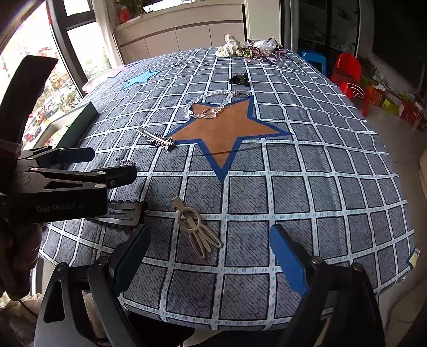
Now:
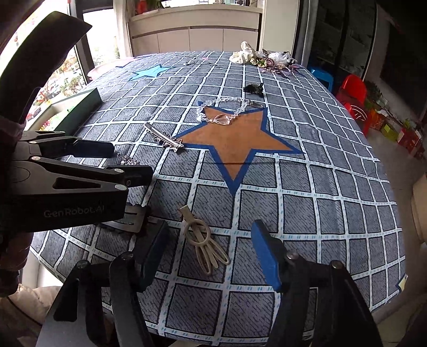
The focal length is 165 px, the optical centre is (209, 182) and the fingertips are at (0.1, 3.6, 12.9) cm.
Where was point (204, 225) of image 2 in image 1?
[195, 213]
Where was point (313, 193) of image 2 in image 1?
[303, 172]
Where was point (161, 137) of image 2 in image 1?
[153, 138]
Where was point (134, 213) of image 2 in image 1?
[133, 208]
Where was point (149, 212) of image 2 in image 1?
[146, 207]
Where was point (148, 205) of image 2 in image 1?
[145, 200]
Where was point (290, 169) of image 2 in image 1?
[278, 151]
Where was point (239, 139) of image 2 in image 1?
[226, 129]
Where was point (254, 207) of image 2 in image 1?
[243, 191]
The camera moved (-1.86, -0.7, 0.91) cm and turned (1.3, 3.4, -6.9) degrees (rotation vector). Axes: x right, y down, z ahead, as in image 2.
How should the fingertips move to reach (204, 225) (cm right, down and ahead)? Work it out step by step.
Same point in image 1: (195, 213)
Lens distortion: small
Corrected for the turn = (195, 213) rotated by (-1.3, -3.4, 6.9) degrees = (181, 215)
Disparity in x = 181 - 204 = -23 px
Pixels from centre = 181 - 209 = -28 px
Depth = (focal length * move right - pixels from centre * move ahead) / disparity = (165 * (-1.86) - (-28) * 0.91) / (-23) = (-306.9 - (-25.48)) / (-23) = -281.42 / (-23) = 12.2 cm
Right of the camera = (x - centre x) * depth / focal length = (204 - 209) * 12.2 / 165 = -0.4 cm
Down from the camera = (y - centre y) * depth / focal length = (225 - 182) * 12.2 / 165 = 3.2 cm
From the fingertips = (right, down, depth) - fingertips = (-0.4, 3.2, 12.2) - (0.1, 3.6, 12.9) = (-0.5, -0.4, -0.7) cm
Would the fingertips close on that exact spot? yes
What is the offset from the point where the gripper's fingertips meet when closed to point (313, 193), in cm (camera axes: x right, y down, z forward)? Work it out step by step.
Same point in image 1: (303, 172)
Lens distortion: too large to triangulate
Depth ≈ 14.1 cm
Right of the camera ≈ 10.4 cm
Down from the camera ≈ 1.1 cm
From the fingertips = (right, down, depth) - fingertips = (10.4, 1.1, 14.1) - (0.1, 3.6, 12.9) = (10.3, -2.5, 1.2) cm
Would the fingertips close on that exact spot? no
